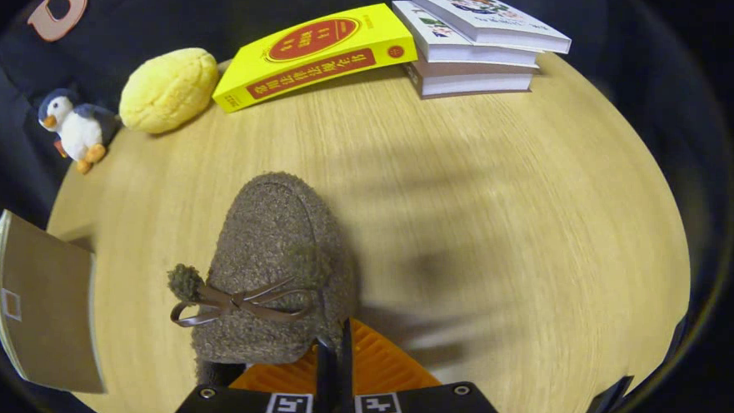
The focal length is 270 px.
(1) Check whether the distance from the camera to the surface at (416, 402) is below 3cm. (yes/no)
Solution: No
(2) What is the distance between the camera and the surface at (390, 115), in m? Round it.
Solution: 0.27
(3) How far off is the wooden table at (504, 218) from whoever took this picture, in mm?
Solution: 201
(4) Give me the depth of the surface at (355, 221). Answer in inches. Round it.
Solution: 9
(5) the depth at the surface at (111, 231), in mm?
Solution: 255
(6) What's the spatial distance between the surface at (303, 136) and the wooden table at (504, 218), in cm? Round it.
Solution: 21
